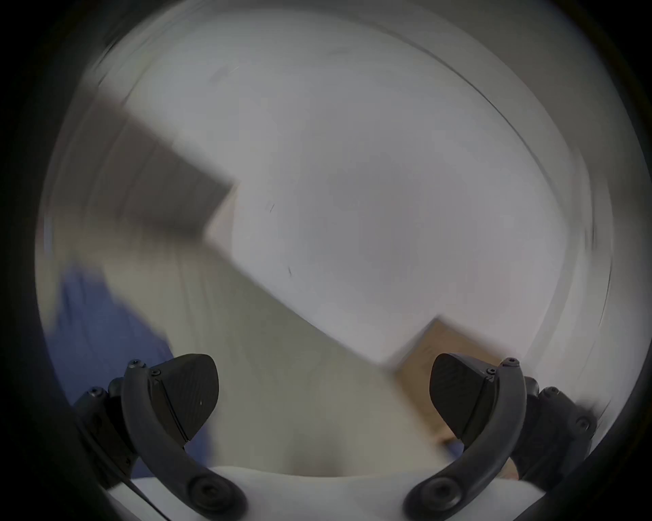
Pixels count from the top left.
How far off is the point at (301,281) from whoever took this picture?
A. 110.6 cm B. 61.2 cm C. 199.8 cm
A
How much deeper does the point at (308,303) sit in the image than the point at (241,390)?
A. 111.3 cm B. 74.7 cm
B
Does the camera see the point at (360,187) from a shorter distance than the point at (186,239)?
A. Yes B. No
B
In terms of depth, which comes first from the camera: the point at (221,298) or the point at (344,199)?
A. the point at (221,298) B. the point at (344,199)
A
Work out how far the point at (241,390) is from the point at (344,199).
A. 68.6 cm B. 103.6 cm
B
